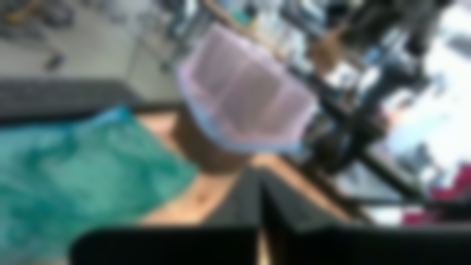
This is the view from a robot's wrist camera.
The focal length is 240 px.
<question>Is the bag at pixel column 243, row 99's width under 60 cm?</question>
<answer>yep</answer>
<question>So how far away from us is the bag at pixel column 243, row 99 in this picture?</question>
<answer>roughly 38.2 cm</answer>
